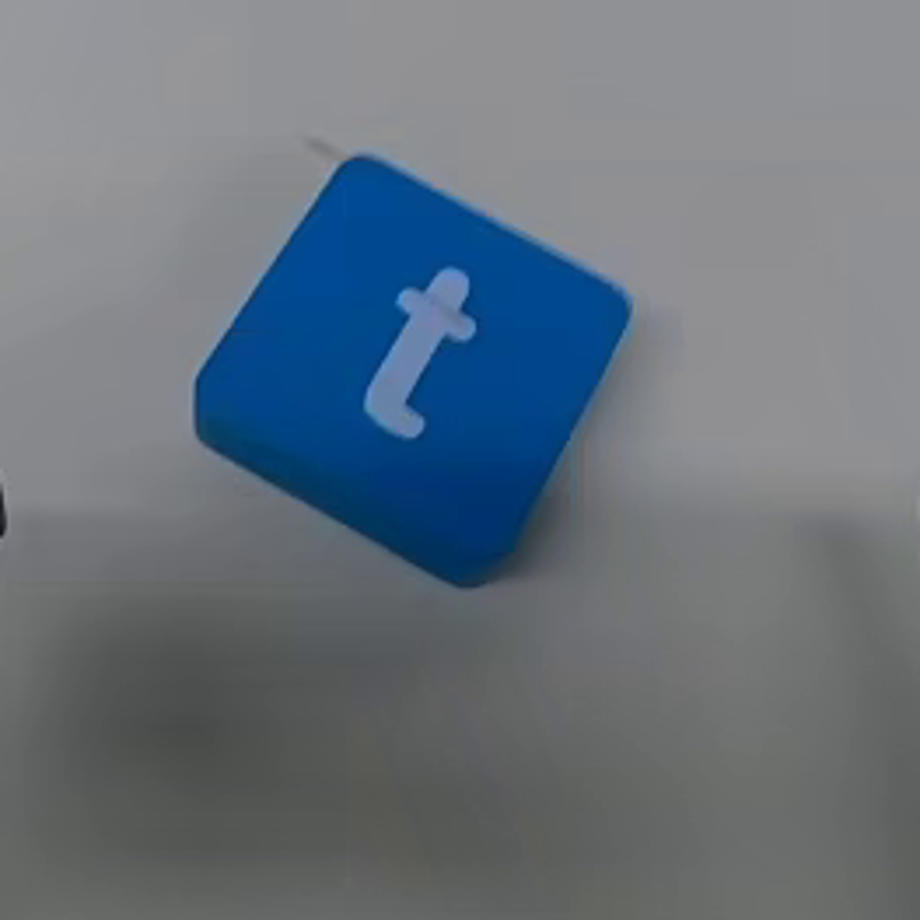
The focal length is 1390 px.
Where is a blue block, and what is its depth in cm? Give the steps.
Location: (404, 376)
Edges: (261, 283), (561, 450)
Size in pixels = sqrt((561 - 261)^2 + (450 - 283)^2) = 343 px
True size: about 2.9 cm
Depth = focal length * true size / size in pixels = 1390 * 2.9 / 343 = 11.8 cm
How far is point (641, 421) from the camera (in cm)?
13.0
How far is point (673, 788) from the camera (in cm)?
11.5
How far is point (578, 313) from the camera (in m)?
0.12
